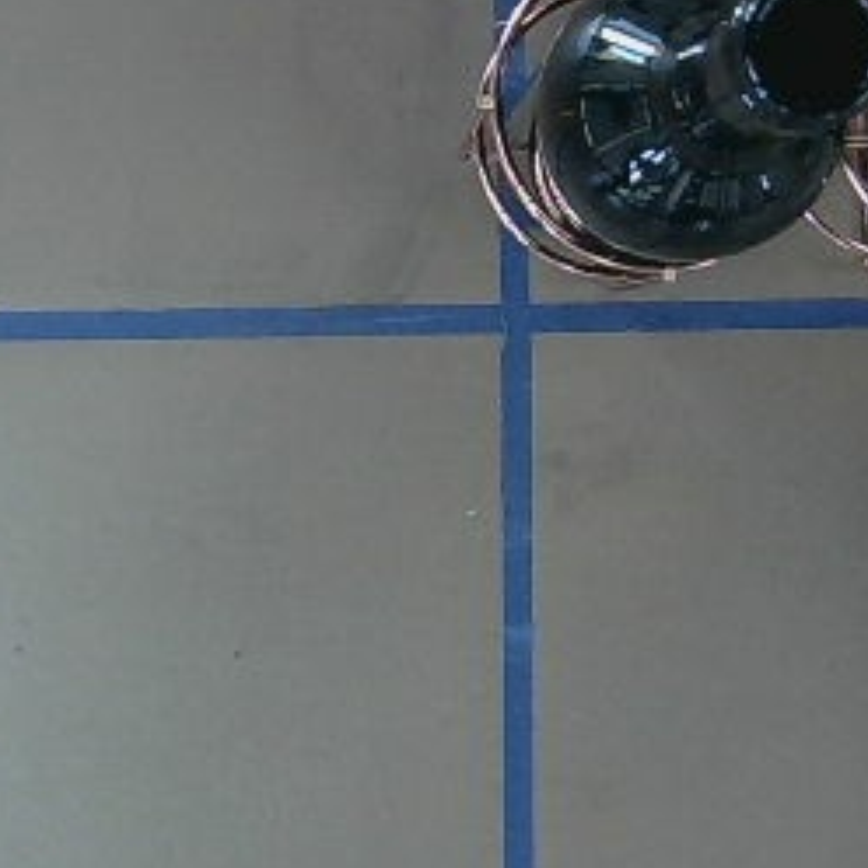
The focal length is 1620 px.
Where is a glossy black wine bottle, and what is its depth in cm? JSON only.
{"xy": [785, 47], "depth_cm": 28.1}
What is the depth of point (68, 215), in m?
0.53
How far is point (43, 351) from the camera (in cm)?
53.3
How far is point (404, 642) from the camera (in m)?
0.53
